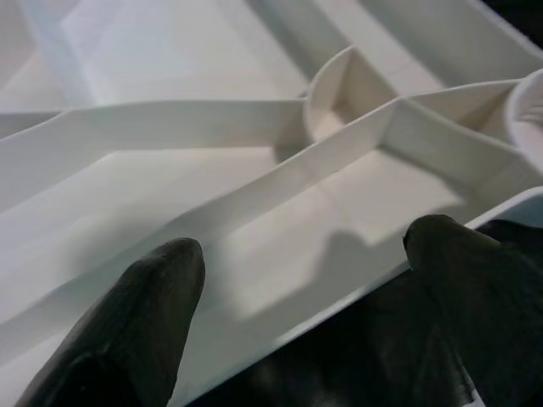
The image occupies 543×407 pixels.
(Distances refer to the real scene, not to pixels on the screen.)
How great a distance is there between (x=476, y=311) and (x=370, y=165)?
0.10 meters

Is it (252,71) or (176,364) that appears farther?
(252,71)

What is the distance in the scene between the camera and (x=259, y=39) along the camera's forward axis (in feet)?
0.64

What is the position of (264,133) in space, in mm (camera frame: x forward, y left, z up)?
(166, 5, 34)

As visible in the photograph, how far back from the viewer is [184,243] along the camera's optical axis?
0.09 metres

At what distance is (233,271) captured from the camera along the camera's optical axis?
0.14 m

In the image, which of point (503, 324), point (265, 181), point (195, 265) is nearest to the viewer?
point (503, 324)

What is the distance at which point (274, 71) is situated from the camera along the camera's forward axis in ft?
0.61

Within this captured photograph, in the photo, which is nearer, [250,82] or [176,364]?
[176,364]

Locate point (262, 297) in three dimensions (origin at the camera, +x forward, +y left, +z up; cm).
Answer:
(13.9, 0.5, -3.8)

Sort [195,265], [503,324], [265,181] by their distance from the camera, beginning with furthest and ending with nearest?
[265,181]
[195,265]
[503,324]

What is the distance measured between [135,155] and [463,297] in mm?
155

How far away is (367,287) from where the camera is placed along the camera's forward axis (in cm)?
10.8

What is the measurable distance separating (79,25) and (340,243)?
196 millimetres

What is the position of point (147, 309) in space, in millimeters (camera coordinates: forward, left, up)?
(67, 25, -21)

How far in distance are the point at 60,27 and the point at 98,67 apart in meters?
0.04

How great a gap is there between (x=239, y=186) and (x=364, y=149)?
62mm

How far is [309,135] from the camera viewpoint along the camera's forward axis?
153 millimetres

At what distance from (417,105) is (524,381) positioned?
113 mm

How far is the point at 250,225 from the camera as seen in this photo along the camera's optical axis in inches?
6.01

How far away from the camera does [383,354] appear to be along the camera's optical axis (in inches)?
4.89

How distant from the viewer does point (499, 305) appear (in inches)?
2.54
